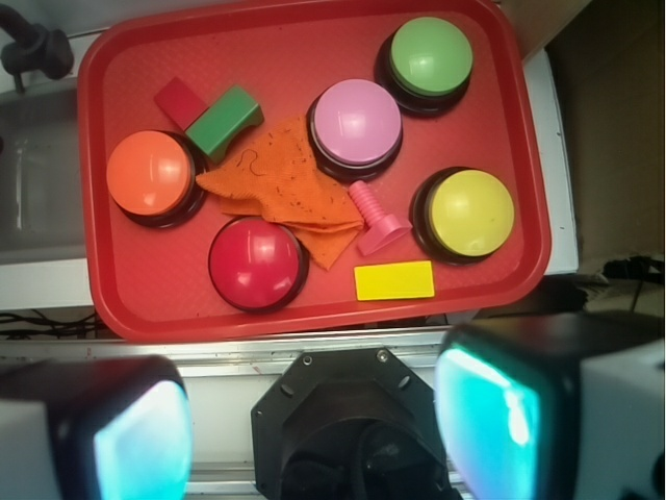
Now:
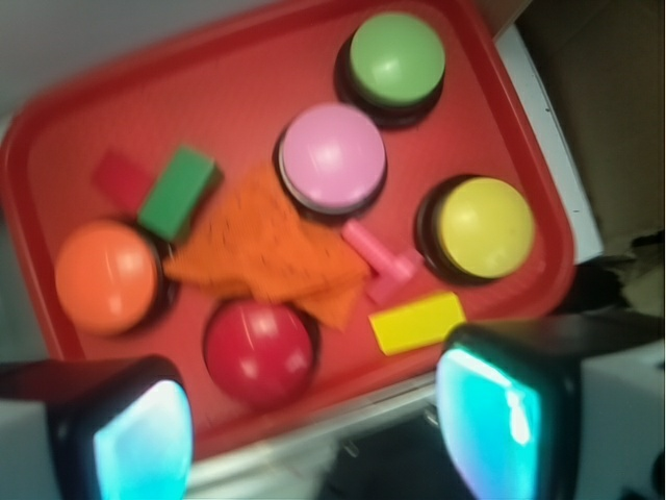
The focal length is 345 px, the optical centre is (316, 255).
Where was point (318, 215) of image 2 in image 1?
[333, 168]
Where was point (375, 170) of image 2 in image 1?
[389, 143]
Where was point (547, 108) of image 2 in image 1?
[559, 133]
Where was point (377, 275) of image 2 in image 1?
[369, 231]
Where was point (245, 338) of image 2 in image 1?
[245, 250]
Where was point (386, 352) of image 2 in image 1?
[359, 298]
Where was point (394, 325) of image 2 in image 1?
[373, 277]
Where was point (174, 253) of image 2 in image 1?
[207, 170]
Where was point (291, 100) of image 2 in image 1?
[335, 72]
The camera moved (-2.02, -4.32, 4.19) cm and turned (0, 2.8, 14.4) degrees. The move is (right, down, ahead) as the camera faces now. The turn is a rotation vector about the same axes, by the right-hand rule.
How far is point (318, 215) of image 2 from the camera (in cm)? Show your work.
In image 1: (333, 168)
Lens distortion: small
With the camera's turn undone = (333, 168) rotated by (0, -2.8, -14.4) degrees = (294, 169)
Parallax in y = 169 − 215 = -46 px
Pixels from centre = 169 − 255 = -86 px
Depth = (focal length × move down − pixels from centre × move ahead) ÷ parallax = (345 × (-4.32) − (-86) × 4.19) ÷ (-46) = (-1490.4 − (-360.34)) ÷ (-46) = -1130.06 ÷ (-46) = 24.6 cm
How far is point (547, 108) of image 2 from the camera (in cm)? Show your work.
In image 1: (559, 133)
Lens distortion: too large to triangulate
Depth ≈ 28.8 cm
